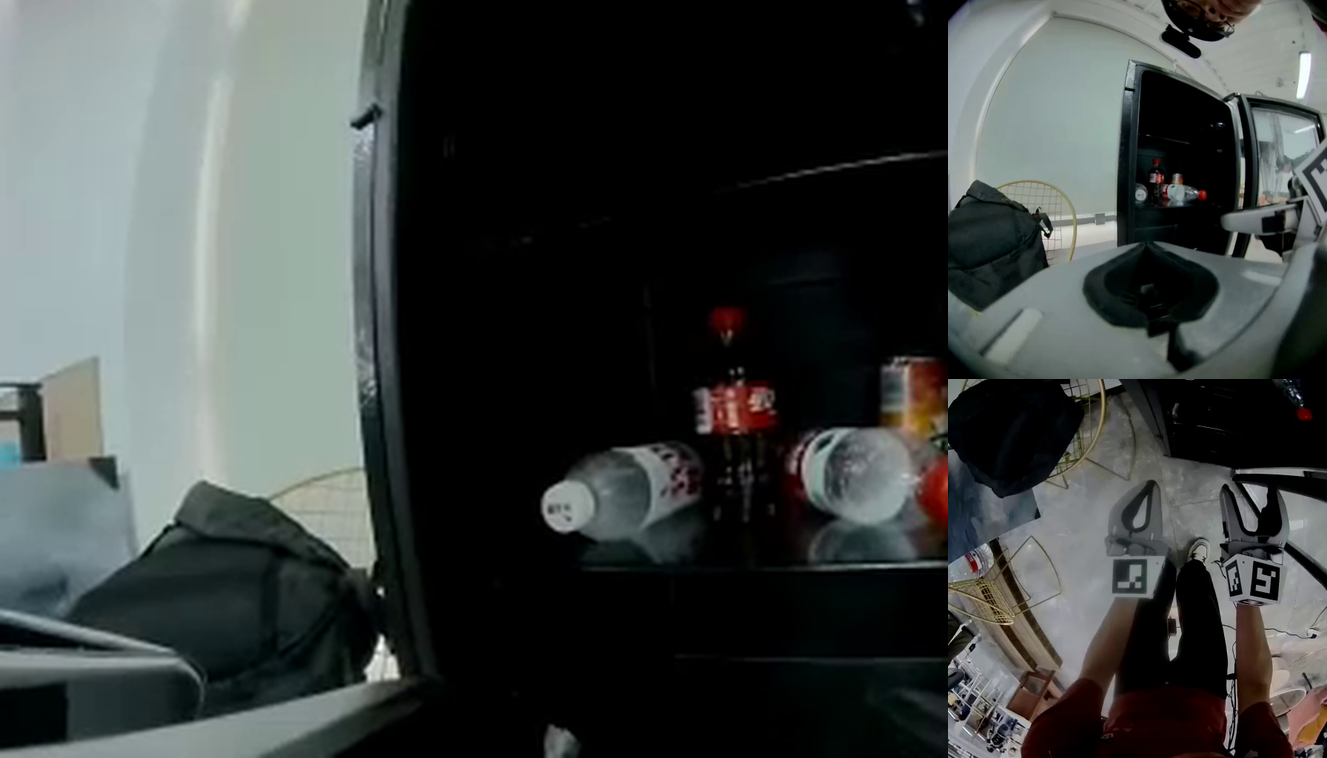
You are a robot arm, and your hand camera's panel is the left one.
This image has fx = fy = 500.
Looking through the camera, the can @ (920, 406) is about 27.5 cm away.
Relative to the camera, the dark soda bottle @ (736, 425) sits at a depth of 31.1 cm.
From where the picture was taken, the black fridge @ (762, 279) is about 42.2 cm away.
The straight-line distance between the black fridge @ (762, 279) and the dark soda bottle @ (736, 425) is 19.5 cm.
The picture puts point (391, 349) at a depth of 27.3 cm.
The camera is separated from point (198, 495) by 79.5 cm.
